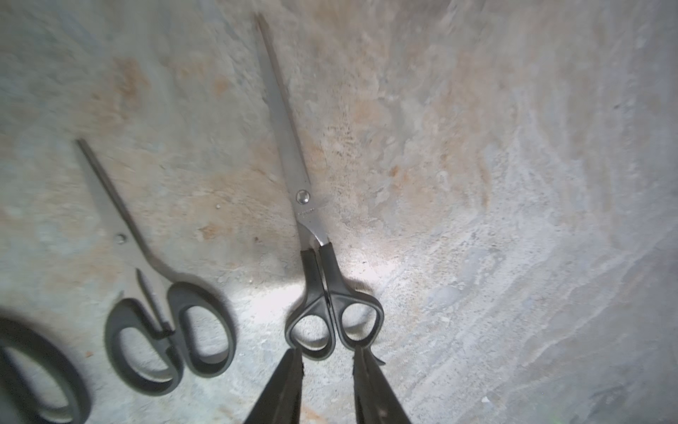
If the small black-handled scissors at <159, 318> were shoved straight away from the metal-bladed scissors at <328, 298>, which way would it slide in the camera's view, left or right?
left
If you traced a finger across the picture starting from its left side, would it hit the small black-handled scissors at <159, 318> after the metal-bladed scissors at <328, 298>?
no
